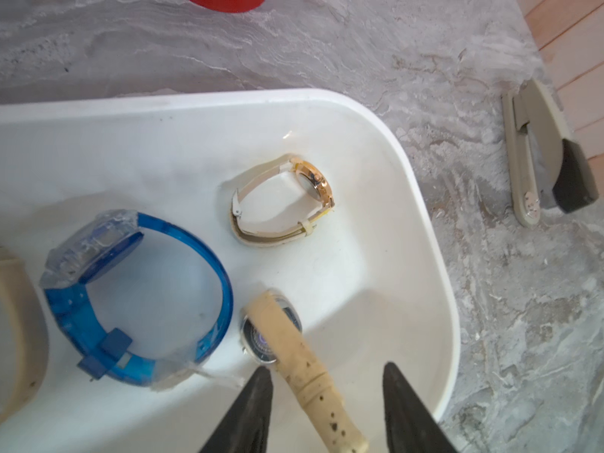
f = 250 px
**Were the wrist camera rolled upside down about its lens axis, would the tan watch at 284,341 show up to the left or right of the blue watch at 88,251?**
Left

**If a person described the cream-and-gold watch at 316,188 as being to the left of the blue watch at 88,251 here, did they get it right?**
No

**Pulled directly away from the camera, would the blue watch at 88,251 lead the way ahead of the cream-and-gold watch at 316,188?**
No

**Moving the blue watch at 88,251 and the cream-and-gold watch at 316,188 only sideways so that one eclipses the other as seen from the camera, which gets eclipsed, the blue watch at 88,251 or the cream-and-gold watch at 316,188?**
The cream-and-gold watch

